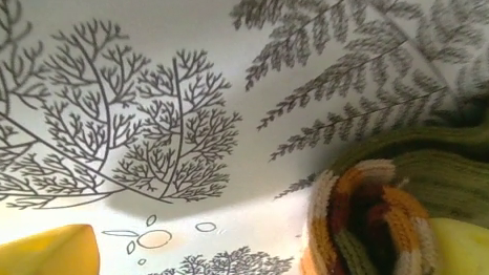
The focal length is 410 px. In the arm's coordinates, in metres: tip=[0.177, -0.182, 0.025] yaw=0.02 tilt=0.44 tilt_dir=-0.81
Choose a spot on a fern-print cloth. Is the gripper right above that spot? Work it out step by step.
Fern-print cloth: pixel (160, 32)
Going straight down, the gripper lands at: (240, 189)
Gap right in the picture: about -0.011 m
Gap up in the picture: about 0.050 m
Picture right, in the arm's axes = (cos(yaw), sin(yaw)) = (cos(0.02), sin(0.02)) = (1.000, 0.020)
Picture up, in the arm's axes = (-sin(yaw), cos(yaw)) = (-0.020, 1.000)
Move = gap right * picture right + gap up * picture up = -0.011 * (1.000, 0.020) + 0.050 * (-0.020, 1.000) = (-0.012, 0.050) m
Target = tip + move = (0.177, -0.182) + (-0.012, 0.050) = (0.165, -0.132) m
Length of the move = sqrt((-0.012)^2 + 0.050^2) = 0.051 m
Lined up (within 0.02 m)? 0.051 >= 0.02, so no
